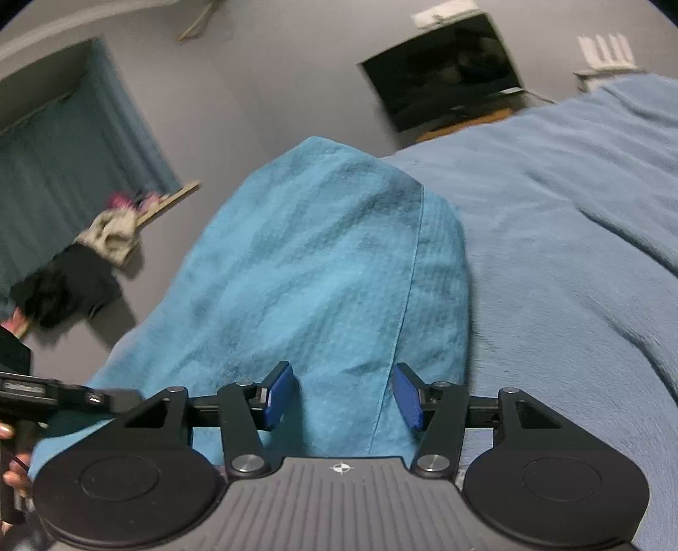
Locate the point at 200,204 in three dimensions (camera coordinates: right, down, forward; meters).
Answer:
(-1.129, -0.698, 2.199)

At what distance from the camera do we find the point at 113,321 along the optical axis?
1641 millimetres

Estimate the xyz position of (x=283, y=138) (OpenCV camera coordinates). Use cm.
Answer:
(-56.3, -140.6, 257.1)

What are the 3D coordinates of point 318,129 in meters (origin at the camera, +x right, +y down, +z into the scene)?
(-0.222, -1.373, 2.370)

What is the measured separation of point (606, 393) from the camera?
0.126 m

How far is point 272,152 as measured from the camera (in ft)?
8.931

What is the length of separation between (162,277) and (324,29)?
2.182m

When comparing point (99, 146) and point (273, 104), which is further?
point (273, 104)

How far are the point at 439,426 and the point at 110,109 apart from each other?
2.893 metres

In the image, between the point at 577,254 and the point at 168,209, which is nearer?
the point at 577,254

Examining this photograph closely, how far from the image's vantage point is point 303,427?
12.5cm

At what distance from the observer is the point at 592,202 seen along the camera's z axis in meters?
0.234

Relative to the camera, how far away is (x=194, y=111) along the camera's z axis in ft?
6.967

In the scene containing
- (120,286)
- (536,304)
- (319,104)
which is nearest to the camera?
(536,304)

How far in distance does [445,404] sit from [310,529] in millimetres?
56

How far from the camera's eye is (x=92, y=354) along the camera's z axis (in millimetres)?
1496

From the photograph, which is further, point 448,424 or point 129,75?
point 129,75

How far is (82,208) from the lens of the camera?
5.344 feet

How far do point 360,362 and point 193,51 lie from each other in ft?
10.802

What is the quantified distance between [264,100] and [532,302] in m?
2.887

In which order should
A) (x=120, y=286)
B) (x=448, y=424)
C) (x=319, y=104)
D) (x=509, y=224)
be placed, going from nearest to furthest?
(x=448, y=424)
(x=509, y=224)
(x=120, y=286)
(x=319, y=104)

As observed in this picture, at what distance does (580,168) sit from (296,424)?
393 millimetres

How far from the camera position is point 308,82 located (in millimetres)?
2096
